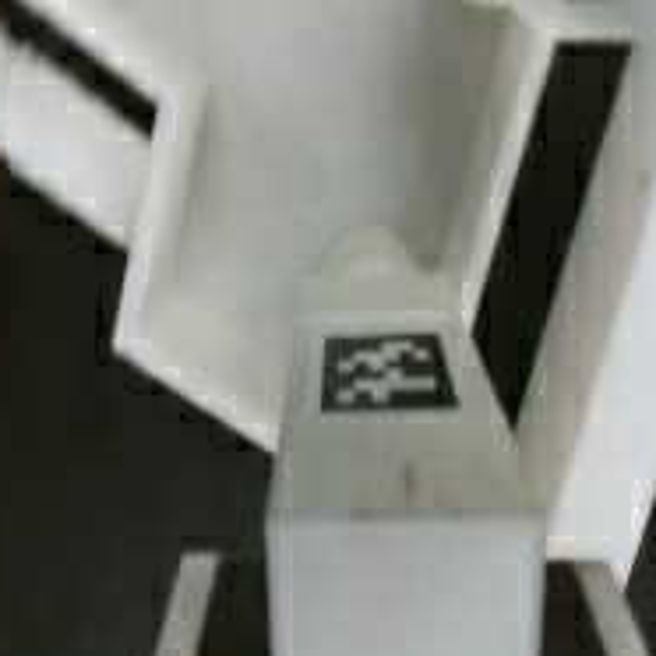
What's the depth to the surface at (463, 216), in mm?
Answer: It's 141 mm away.
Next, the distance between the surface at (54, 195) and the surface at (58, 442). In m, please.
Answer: The distance is about 0.039 m.
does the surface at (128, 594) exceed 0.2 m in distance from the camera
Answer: No
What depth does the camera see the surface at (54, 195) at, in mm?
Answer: It's about 142 mm away.
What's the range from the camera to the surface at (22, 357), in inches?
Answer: It's about 6.0 in away.
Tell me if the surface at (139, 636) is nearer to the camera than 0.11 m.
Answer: No
